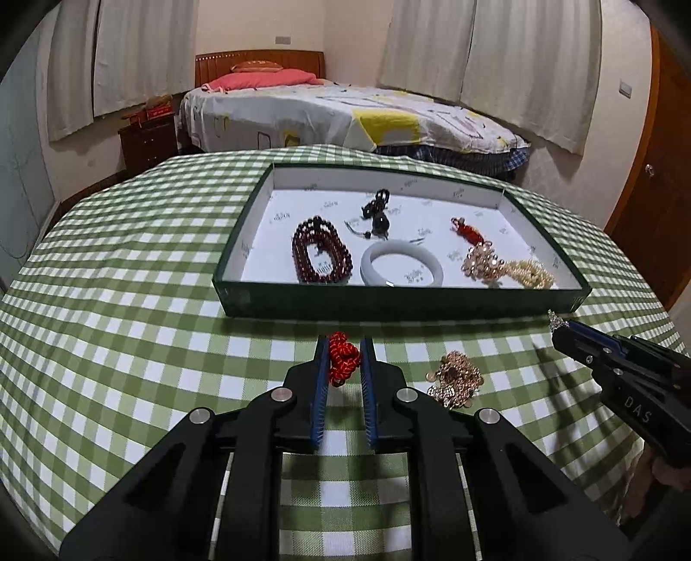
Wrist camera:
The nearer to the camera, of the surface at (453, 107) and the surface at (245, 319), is the surface at (245, 319).
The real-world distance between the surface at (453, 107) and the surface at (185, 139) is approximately 2107 millimetres.
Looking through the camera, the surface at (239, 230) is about 198 millimetres away.
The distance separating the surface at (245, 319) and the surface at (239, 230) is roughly 73 millimetres.
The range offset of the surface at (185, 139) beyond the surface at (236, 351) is 1582 millimetres.
